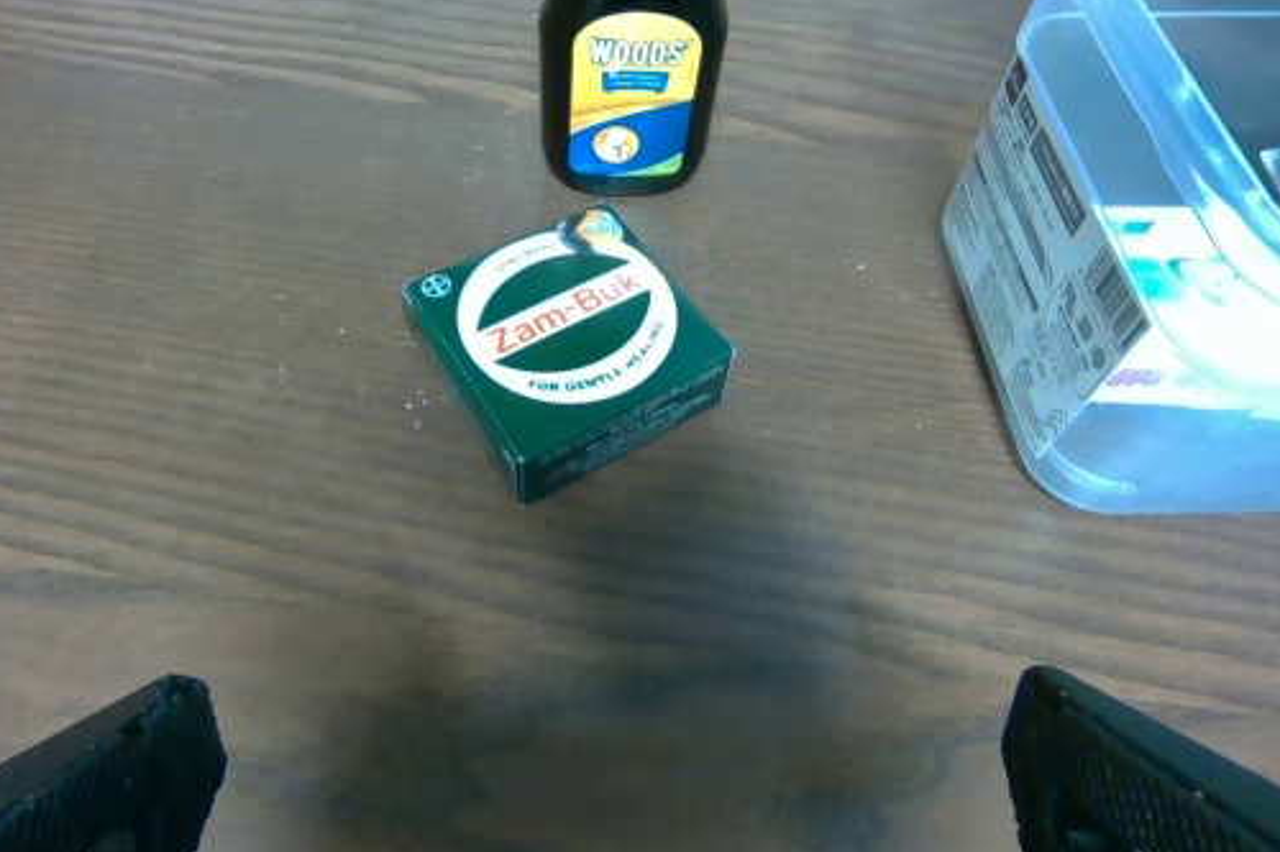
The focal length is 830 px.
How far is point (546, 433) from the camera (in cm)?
19.9
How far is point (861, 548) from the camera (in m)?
0.211
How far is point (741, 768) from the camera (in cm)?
18.3
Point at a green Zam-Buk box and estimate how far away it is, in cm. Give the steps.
Location: (582, 354)
Endpoints: (461, 398), (670, 284)
Size in the image = √((670 − 461)² + (398 − 284)²) = 238 px
Real size ≈ 6.3 cm
Distance = focal length × real size ÷ size in the image = 830 × 6.3 ÷ 238 = 22.0 cm
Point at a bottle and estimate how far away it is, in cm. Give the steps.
Location: (633, 14)
Endpoints: (544, 78), (718, 78)
Size in the image = 718 − 544 = 174 px
Real size ≈ 5.0 cm
Distance = focal length × real size ÷ size in the image = 830 × 5.0 ÷ 174 = 23.9 cm
